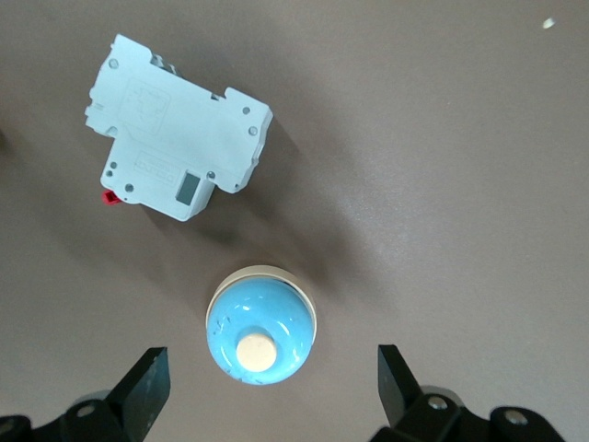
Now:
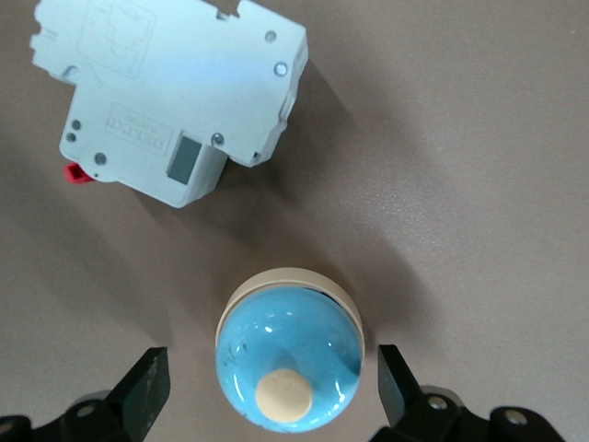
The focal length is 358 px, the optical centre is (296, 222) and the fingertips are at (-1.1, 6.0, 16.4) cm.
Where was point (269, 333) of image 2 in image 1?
[246, 310]
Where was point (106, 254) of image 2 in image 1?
[122, 257]
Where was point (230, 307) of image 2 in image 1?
[218, 293]
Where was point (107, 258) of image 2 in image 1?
[122, 260]
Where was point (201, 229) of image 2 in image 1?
[195, 237]
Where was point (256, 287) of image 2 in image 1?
[237, 279]
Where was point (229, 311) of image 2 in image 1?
[217, 296]
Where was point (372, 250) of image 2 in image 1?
[322, 248]
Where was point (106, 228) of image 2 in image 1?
[123, 238]
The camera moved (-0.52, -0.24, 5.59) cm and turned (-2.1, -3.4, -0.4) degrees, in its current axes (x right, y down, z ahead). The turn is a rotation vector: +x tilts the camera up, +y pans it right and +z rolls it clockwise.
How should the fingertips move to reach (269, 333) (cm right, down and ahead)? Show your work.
In image 1: (246, 310)
Lens distortion: small
With the camera's turn undone = (246, 310) rotated by (2.1, 3.4, 0.4) degrees = (267, 295)
Parallax in y = 295 - 333 = -38 px
Pixels from centre = 295 - 222 = 73 px
Depth = (focal length × move down - pixels from centre × move ahead) / parallax = (358 × (-0.24) - 73 × 5.59) / (-38) = (-85.92 - 408.07) / (-38) = -493.99 / (-38) = 13.0 cm
Right of the camera = (x - centre x) × depth / focal length = (269 - 296) × 13.0 / 358 = -1.0 cm
Down from the camera = (y - centre y) × depth / focal length = (333 - 222) × 13.0 / 358 = 4.0 cm
From the fingertips = (right, down, depth) - fingertips = (-1.0, 4.0, 13.0) - (-1.1, 6.0, 16.4) = (0.1, -2.0, -3.4) cm
Between the fingers? no
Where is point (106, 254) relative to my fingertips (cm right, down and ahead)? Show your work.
In image 1: (122, 257)
Lens distortion: small
With the camera's turn undone = (122, 257) rotated by (2.1, 3.4, 0.4) degrees = (148, 242)
Parallax in x = 148 - 106 = 42 px
Pixels from centre = 148 - 296 = -148 px
Depth = (focal length × move right - pixels from centre × move ahead) / parallax = (358 × (-0.52) - (-148) × 5.59) / 42 = (-186.16 - (-827.32)) / 42 = 641.16 / 42 = 15.3 cm
Right of the camera = (x - centre x) × depth / focal length = (106 - 296) × 15.3 / 358 = -8.1 cm
Down from the camera = (y - centre y) × depth / focal length = (254 - 222) × 15.3 / 358 = 1.4 cm
From the fingertips = (right, down, depth) - fingertips = (-8.1, 1.4, 15.3) - (-1.1, 6.0, 16.4) = (-7.0, -4.6, -1.1) cm
Between the fingers? no
